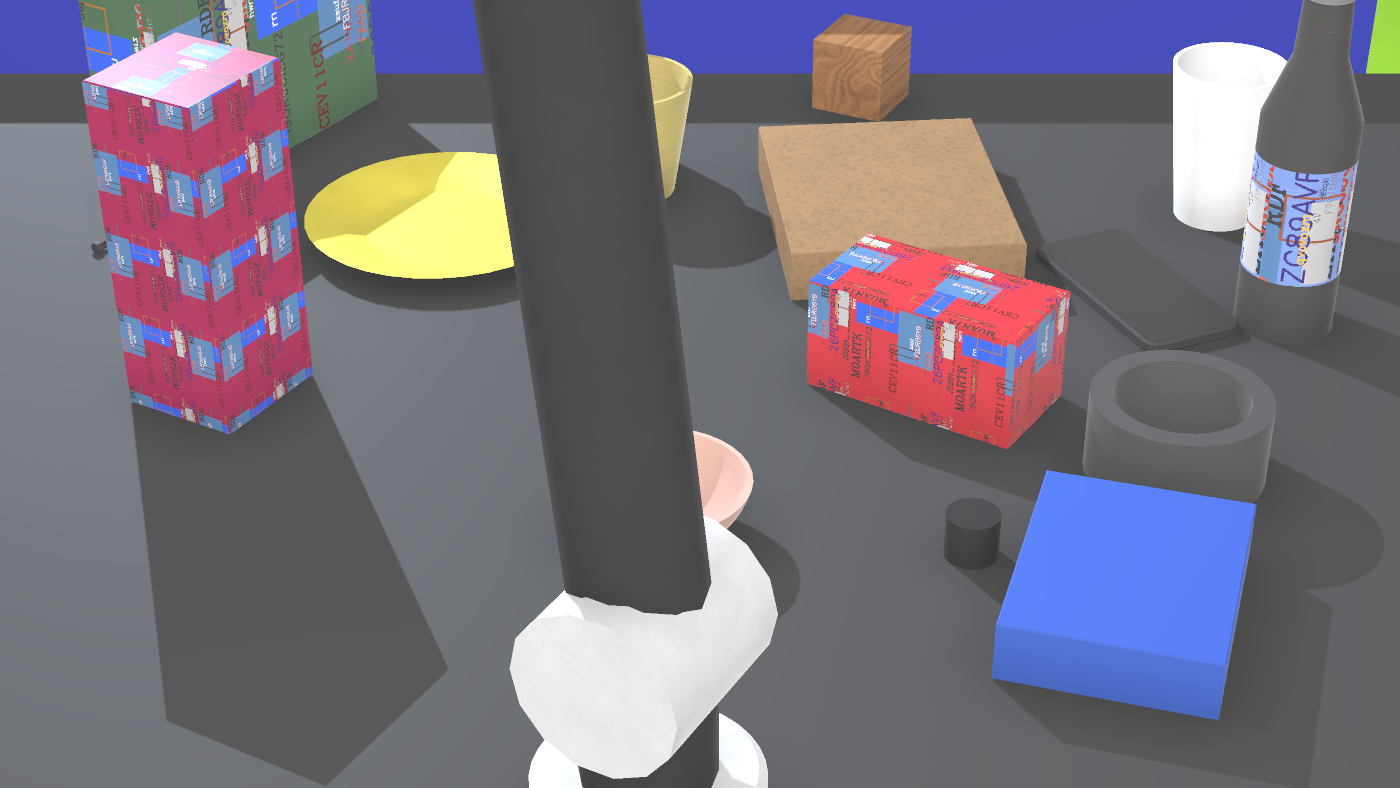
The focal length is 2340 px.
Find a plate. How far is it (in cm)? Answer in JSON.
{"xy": [416, 217], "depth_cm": 156.2}
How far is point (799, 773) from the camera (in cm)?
109.1
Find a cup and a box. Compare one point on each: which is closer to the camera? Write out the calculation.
Cup: pixel (1217, 129), depth ~ 150.4 cm
Box: pixel (1126, 594), depth ~ 115.2 cm
Depths: 115.2 < 150.4
Closer: box
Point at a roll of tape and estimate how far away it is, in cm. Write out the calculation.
Position in the image: (1180, 407)
Opposite edges: (1088, 405), (1271, 435)
Span in pixels = sqrt((1271 - 1088)**2 + (435 - 405)**2) = 185 px
Physical span ~ 9.9 cm
Depth = focal length * physical span / span in pixels = 2340 * 9.9 / 185 = 125.2 cm
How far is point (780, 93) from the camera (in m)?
1.739
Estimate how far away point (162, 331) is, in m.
1.327
